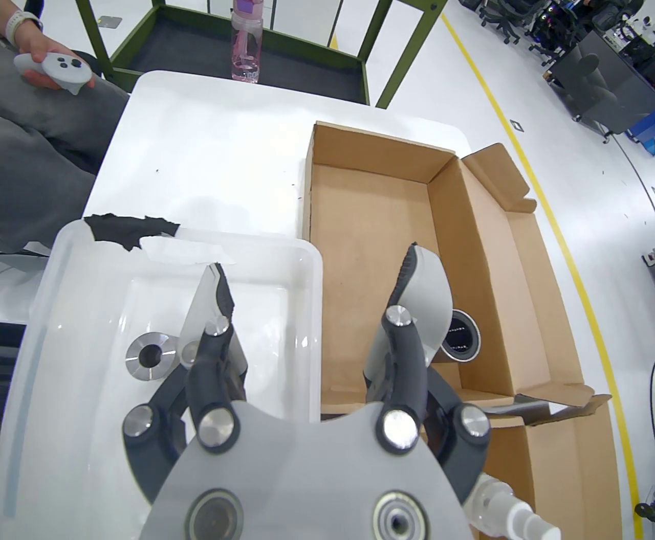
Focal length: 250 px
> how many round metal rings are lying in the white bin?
just one
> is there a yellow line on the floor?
yes, there is
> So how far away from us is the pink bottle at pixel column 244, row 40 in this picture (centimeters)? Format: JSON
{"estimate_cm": 57.0}
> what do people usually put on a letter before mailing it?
a postage stamp
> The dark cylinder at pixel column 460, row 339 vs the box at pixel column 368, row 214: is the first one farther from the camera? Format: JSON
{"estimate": false}
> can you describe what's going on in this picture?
a gripper with open jaws hovers over a white plastic bin holding a round metal part and an open cardboard box, while someone sits nearby holding a white controller.
